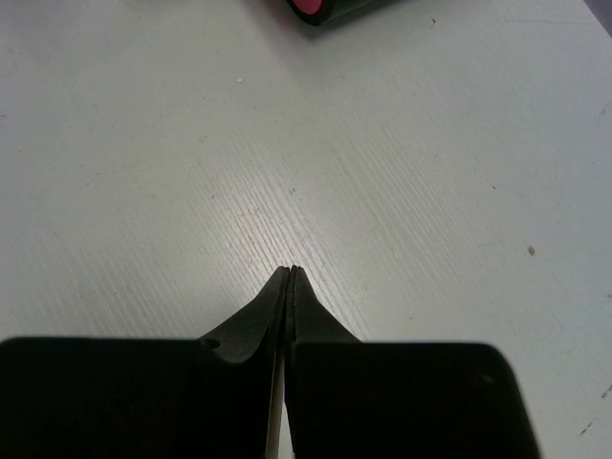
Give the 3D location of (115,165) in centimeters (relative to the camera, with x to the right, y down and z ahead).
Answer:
(-12.1, -4.4, 23.6)

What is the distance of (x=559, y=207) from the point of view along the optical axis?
0.298 meters

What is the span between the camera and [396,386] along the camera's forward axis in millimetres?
32

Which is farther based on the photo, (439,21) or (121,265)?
(439,21)

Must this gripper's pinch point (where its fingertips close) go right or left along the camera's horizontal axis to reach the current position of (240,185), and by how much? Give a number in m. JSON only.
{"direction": "left", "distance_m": 0.037}

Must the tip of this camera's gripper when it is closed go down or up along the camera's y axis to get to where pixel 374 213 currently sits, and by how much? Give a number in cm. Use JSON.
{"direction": "up", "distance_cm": 3.2}

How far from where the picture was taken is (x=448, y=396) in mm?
31

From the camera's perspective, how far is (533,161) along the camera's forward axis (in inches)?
11.95

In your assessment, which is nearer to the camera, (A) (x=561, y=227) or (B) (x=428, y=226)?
(B) (x=428, y=226)

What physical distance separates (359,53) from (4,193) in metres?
0.262

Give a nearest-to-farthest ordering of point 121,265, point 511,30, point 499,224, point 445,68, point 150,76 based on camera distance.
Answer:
1. point 121,265
2. point 150,76
3. point 499,224
4. point 445,68
5. point 511,30

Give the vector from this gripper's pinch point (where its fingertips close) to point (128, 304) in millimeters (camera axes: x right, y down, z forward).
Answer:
(-98, 24, 70)

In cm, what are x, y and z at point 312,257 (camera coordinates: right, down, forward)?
(0.4, 1.5, 24.8)

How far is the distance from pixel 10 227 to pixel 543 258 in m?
0.361

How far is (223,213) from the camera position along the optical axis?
24.3 centimetres

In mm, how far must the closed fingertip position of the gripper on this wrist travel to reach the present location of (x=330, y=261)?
103

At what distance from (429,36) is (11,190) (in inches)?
12.83

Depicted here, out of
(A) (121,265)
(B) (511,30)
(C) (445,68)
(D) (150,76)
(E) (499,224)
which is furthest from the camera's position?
(B) (511,30)

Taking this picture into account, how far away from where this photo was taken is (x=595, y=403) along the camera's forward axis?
0.867 feet

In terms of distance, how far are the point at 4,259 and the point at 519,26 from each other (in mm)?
438

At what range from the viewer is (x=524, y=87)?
320 mm

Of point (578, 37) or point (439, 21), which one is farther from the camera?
point (578, 37)

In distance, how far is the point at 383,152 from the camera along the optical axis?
0.909 ft

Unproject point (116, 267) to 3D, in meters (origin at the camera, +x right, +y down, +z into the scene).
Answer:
(-0.114, 0.019, 0.222)

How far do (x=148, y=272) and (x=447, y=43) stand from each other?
0.297 m

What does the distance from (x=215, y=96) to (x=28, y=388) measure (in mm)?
258

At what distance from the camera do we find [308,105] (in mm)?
274
